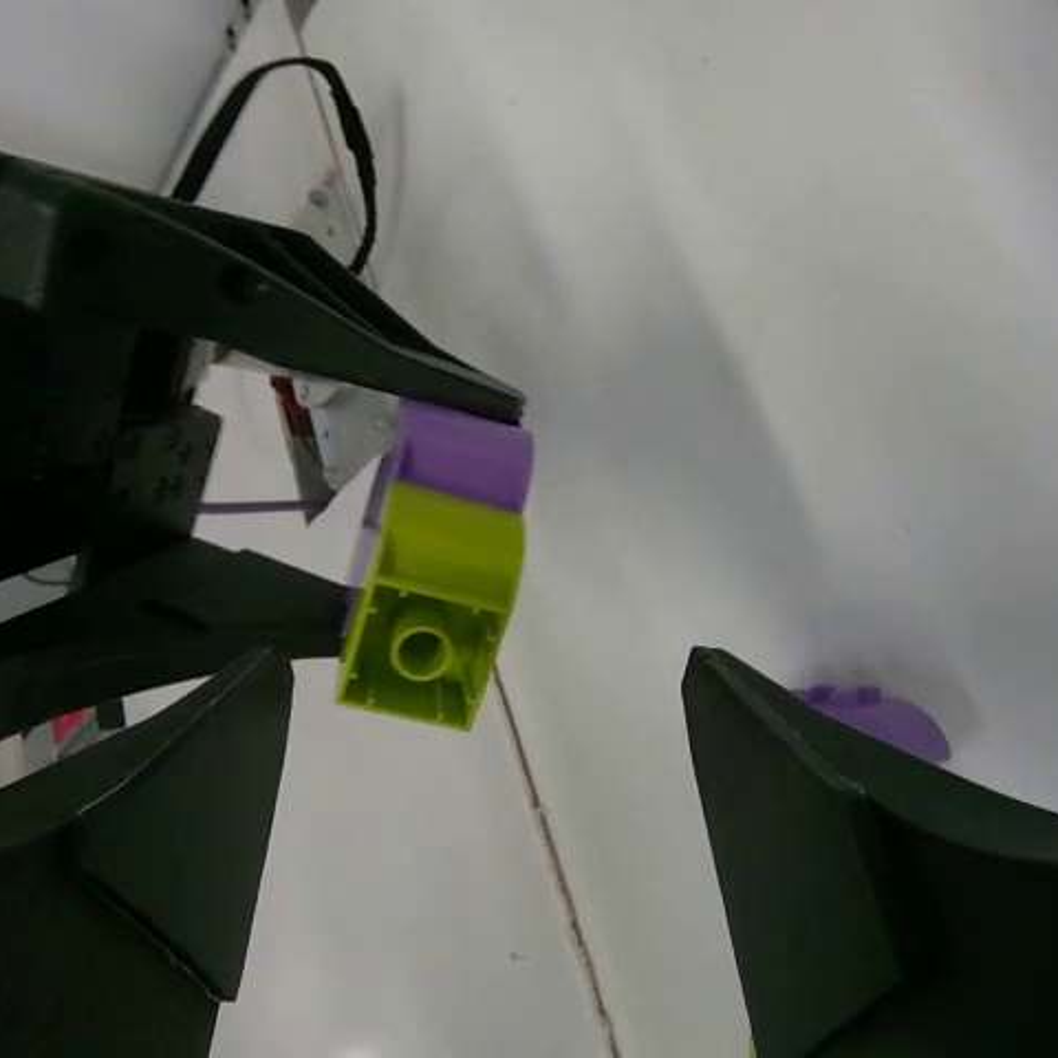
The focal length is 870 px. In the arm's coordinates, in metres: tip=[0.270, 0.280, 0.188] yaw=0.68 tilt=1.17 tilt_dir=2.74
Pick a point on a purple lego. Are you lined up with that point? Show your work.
Purple lego: pixel (895, 721)
Spot straight below the gripper: (943, 641)
Gap right in the image: about -0.009 m
Gap up in the image: about -0.025 m
Image right, in the arm's axes = (cos(yaw), sin(yaw)) = (cos(0.68), sin(0.68)) = (0.778, 0.629)
Image up, in the arm's axes = (-sin(yaw), cos(yaw)) = (-0.629, 0.778)
Move = gap right * image right + gap up * image up = -0.009 * (0.778, 0.629) + (-0.025) * (-0.629, 0.778) = (0.009, -0.025) m
Goal = tip + move = (0.270, 0.280) + (0.009, -0.025) = (0.279, 0.255) m
Distance to move = sqrt(0.009^2 + (-0.025)^2) = 0.027 m
Lined up (within 0.02 m)? 0.027 >= 0.02, so no
